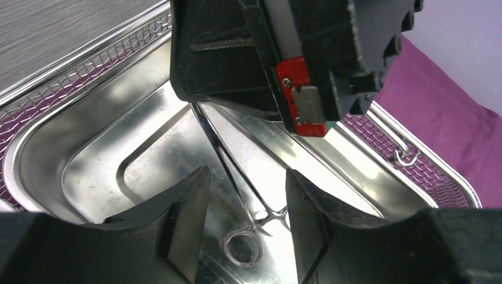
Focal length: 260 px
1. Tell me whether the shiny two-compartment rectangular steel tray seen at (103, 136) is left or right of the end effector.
Left
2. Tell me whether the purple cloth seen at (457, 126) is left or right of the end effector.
Right
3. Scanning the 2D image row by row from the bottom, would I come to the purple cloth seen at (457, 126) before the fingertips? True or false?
False
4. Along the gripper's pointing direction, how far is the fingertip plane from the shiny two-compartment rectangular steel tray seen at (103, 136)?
3.4 cm
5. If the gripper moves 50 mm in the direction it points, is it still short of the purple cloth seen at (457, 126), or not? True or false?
True
